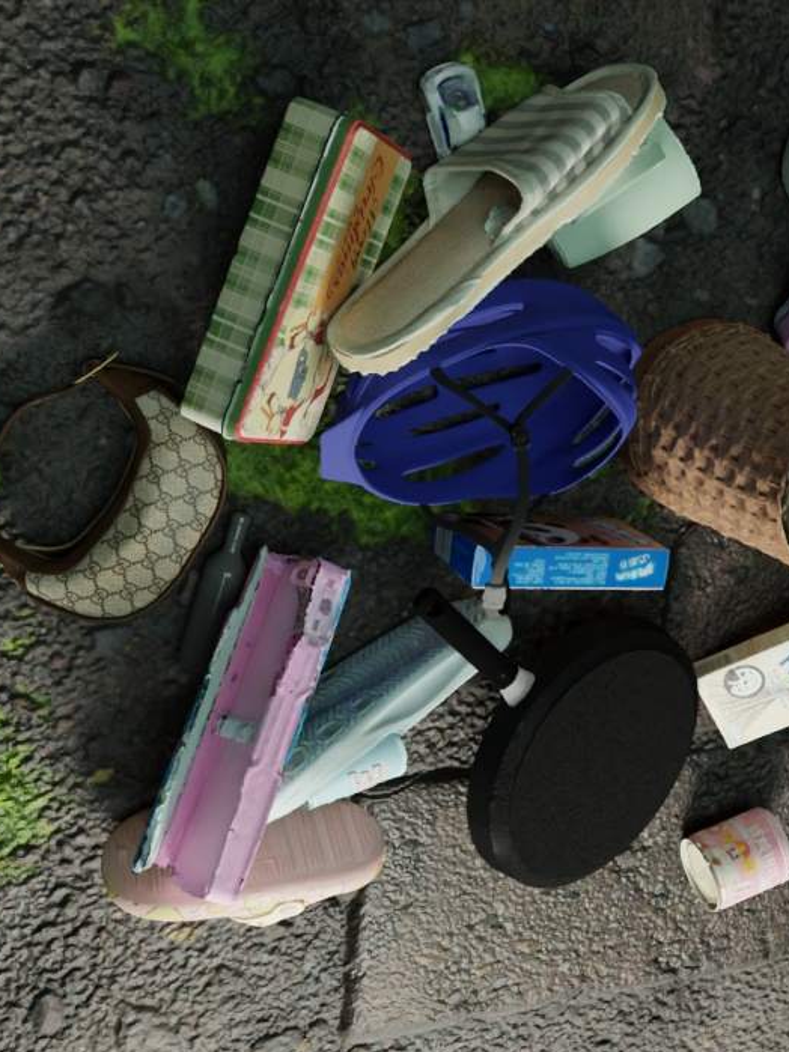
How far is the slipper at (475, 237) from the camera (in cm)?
85.9
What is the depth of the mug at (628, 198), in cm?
91.8
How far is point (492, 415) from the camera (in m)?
0.82
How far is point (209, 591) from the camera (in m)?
0.92
